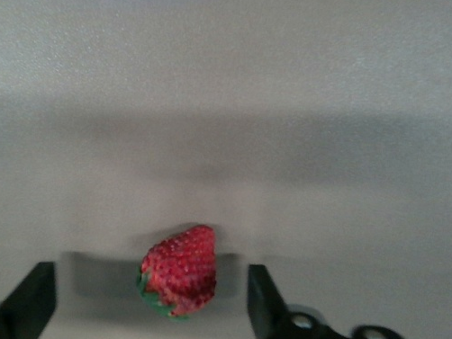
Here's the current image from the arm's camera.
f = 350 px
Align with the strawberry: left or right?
right
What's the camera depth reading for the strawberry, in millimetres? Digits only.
131
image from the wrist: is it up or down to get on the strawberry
up
